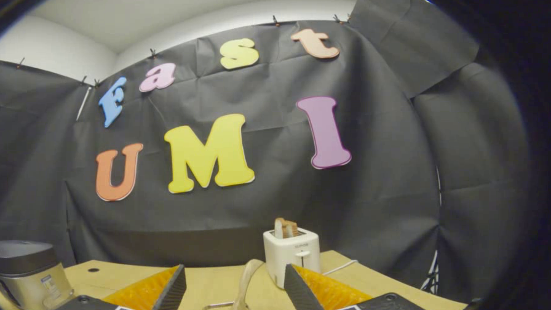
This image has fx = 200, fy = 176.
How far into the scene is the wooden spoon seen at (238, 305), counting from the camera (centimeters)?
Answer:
approximately 21.5 cm
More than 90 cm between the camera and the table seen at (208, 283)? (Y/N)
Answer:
N
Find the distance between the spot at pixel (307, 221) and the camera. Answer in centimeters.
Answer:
approximately 67.2 cm
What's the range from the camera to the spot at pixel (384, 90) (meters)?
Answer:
approximately 0.745 m
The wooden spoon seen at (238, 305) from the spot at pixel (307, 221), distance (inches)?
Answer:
approximately 19.1 in
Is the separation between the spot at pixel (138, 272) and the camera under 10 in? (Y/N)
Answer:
N
